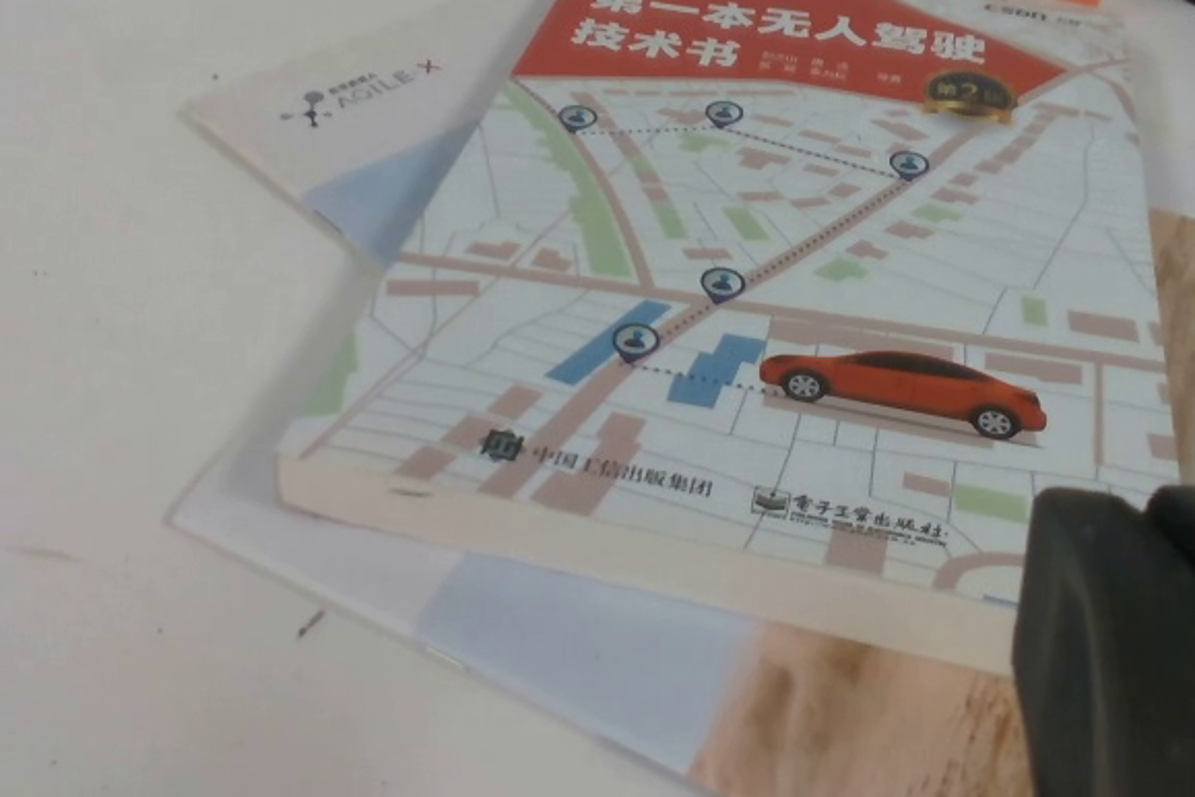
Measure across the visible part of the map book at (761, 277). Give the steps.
Actual size ≈ 18.9 cm
Edge pixels: (432, 201), (1164, 371)
Size in the image = √((1164 - 432)² + (371 - 201)²) = 751 px
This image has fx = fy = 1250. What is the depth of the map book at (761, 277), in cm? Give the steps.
Distance = focal length × actual size / size in the image = 1250 × 18.9 / 751 = 31.5 cm
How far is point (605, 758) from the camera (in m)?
0.23
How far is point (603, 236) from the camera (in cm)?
32.8
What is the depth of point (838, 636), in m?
0.25
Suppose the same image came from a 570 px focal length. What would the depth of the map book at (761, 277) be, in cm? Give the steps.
Distance = focal length × actual size / size in the image = 570 × 18.9 / 751 = 14.3 cm
